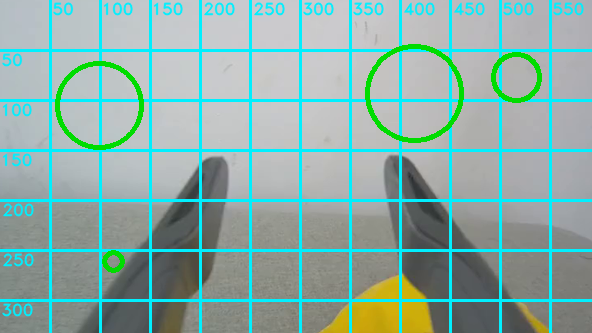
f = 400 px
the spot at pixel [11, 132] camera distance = 19.3 in
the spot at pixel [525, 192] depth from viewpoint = 28.3 in
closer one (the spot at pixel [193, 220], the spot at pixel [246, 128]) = the spot at pixel [193, 220]
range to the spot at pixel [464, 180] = 26.5 in
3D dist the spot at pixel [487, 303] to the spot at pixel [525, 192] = 29.9 in
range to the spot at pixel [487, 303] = 2.6 in
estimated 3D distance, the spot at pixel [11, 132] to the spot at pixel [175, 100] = 7.6 in
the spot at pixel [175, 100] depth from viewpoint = 19.9 in
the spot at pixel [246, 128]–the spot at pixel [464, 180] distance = 14.9 in
